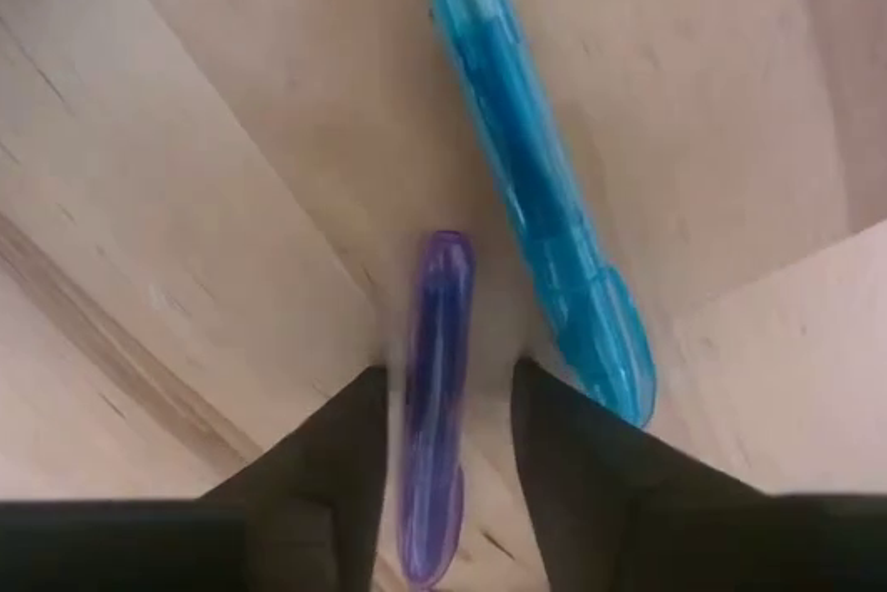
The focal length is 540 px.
Cropping in from just one edge, from which edge, top or bottom, would the light blue marker at <548, 209> survive longer than the purple marker at <435, 400>?
bottom
Which is safer from a crop that removes the top part of the photo, the purple marker at <435, 400> or the light blue marker at <548, 209>?
the purple marker
